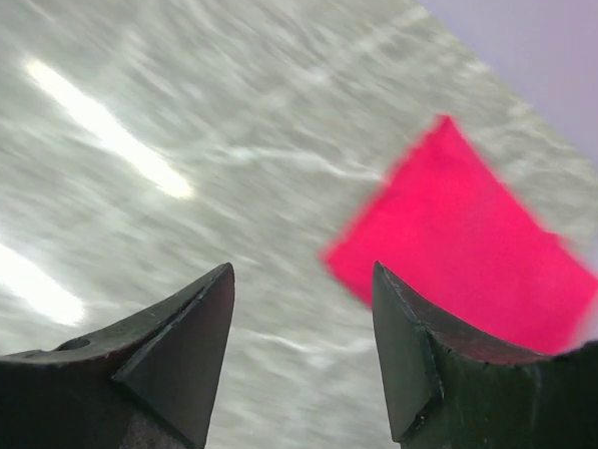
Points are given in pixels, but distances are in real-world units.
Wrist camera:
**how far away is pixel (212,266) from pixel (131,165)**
around 0.121 meters

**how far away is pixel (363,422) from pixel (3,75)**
around 0.467 meters

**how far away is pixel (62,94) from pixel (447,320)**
around 0.405 meters

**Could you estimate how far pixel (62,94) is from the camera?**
around 0.371 meters

